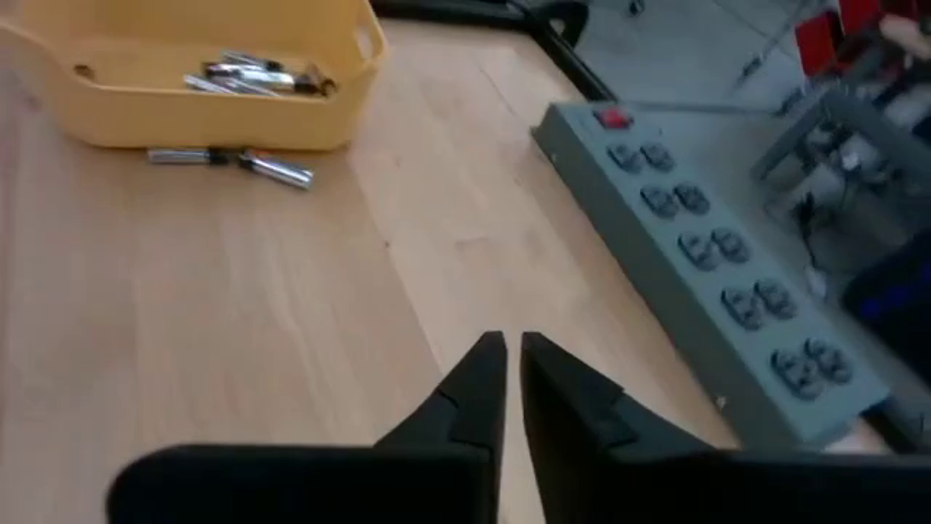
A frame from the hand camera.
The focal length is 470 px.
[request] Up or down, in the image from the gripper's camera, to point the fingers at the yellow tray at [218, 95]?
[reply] up
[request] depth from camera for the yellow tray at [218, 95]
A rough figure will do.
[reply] 0.27 m
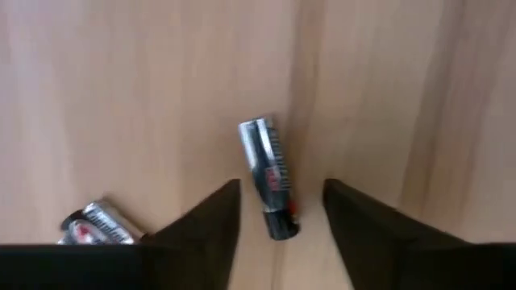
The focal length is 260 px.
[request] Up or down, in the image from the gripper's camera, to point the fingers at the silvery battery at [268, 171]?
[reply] up
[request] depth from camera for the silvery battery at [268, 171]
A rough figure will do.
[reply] 0.09 m
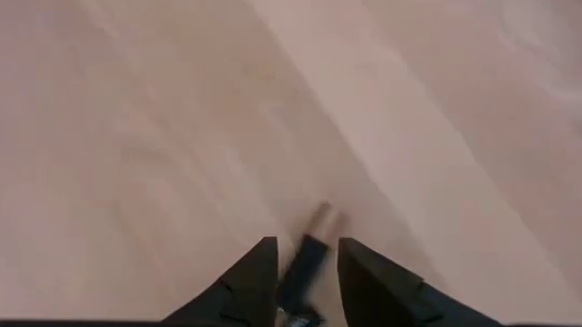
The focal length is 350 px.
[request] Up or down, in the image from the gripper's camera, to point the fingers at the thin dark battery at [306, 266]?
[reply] down
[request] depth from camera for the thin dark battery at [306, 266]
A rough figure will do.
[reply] 0.14 m
